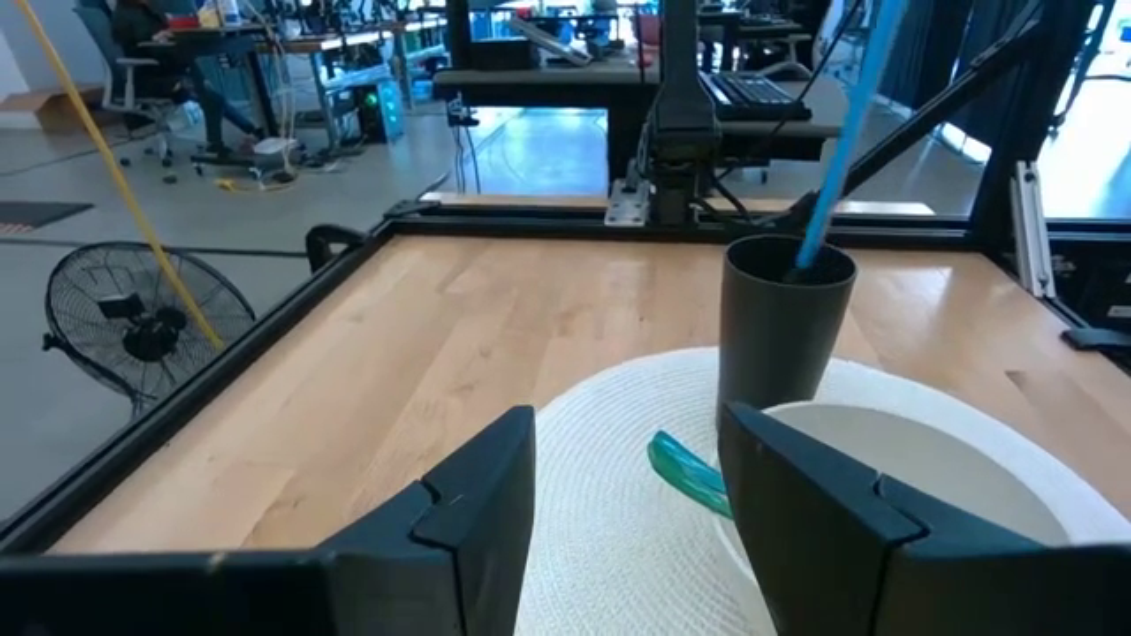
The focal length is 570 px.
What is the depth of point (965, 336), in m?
0.504
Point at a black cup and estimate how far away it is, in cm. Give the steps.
Position in the image: (783, 301)
Endpoints: (721, 317), (839, 327)
Apparent size = sqrt((839 - 721)^2 + (327 - 317)^2) = 118 px
Real size: about 6.7 cm
Depth = focal length * real size / apparent size = 570 * 6.7 / 118 = 32.4 cm
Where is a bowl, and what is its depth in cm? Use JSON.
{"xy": [886, 440], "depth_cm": 31.2}
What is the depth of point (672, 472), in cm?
24.7
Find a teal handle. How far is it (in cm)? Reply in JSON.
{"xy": [681, 469], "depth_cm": 25.1}
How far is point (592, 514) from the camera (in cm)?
34.3
